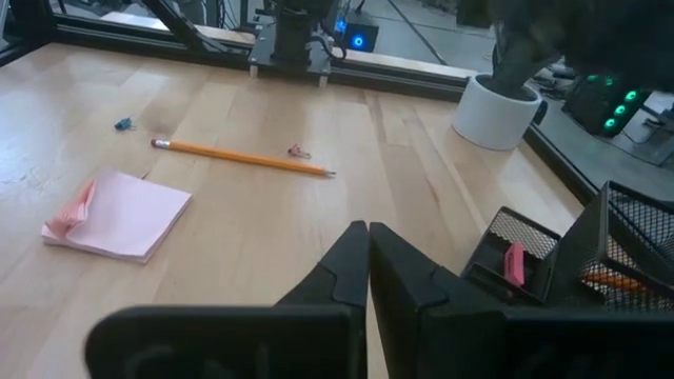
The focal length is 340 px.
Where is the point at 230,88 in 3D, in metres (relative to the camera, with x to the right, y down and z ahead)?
(-0.147, -0.138, 0.475)

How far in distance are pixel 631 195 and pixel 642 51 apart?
0.114 m

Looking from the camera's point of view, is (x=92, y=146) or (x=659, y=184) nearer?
(x=92, y=146)

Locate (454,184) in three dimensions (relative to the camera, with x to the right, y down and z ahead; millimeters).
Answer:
(135, -4, 389)

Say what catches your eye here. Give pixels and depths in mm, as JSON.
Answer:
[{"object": "pink eraser", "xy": [514, 262], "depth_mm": 285}, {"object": "orange pencil", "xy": [606, 279], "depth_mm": 190}]

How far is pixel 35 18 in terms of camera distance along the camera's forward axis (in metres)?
0.468

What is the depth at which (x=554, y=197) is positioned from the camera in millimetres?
405

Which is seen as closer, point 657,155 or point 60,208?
point 60,208

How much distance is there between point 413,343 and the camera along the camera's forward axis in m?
0.067

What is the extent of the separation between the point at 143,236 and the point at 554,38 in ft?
1.011

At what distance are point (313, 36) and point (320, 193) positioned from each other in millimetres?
317

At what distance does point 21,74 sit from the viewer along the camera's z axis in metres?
0.412

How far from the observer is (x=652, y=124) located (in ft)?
9.254

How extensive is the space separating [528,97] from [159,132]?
18.16 inches

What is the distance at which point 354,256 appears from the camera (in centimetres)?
8.1

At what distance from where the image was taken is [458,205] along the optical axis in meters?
0.360

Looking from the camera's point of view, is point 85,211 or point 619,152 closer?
point 85,211

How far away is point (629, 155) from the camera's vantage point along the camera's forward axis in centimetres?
262.9
